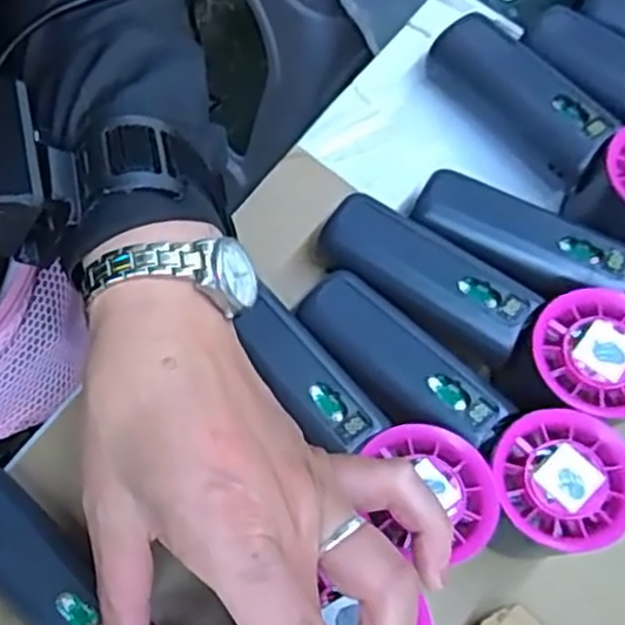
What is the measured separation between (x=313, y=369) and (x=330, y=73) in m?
0.61

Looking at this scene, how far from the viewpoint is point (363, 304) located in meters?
0.36

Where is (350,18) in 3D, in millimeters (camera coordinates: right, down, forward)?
(26, -283, 816)

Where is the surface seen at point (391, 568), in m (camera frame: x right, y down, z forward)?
(0.023, 0.081, 0.240)

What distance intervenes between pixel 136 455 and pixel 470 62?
295 millimetres

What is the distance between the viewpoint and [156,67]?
30.3 centimetres

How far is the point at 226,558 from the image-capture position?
218 mm

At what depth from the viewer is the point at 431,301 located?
36.7 centimetres

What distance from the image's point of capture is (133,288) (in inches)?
10.22

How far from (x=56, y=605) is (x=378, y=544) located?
0.432ft

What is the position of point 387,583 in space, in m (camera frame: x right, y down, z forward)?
(0.022, 0.085, 0.236)

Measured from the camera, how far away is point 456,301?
1.207ft

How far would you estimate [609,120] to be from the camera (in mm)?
412

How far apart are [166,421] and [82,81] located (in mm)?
145

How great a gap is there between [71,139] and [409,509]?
0.617 ft

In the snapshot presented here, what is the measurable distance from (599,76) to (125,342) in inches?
11.69

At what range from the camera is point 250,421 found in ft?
0.83

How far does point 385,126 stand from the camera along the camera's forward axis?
1.458 ft
